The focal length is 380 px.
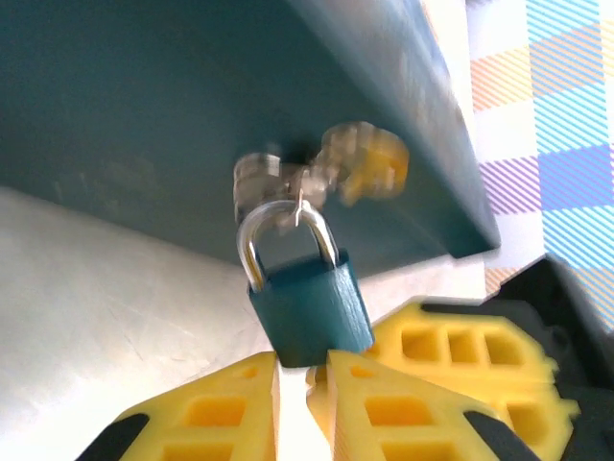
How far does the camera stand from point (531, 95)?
0.588m

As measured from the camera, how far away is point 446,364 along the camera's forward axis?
0.340 ft

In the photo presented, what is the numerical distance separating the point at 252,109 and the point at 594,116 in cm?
66.1

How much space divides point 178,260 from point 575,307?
0.141 meters

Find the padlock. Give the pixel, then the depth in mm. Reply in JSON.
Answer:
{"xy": [312, 312], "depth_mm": 84}

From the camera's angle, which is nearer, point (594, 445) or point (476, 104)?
point (594, 445)

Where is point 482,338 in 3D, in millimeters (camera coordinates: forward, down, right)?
(110, 31, 53)

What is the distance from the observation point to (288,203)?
0.078 metres

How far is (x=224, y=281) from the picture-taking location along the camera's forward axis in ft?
0.538

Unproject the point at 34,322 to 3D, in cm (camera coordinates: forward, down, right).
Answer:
(10.6, 2.6, -7.6)

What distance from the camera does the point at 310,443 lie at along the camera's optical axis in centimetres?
20.3

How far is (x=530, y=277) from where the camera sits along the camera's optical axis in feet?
0.462

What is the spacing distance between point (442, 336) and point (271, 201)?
67 mm

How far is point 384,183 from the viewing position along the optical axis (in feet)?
0.250

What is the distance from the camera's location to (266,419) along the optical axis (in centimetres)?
6.2

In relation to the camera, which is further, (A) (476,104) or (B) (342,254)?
(A) (476,104)

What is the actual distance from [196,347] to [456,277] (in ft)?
1.218

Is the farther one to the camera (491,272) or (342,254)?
(491,272)
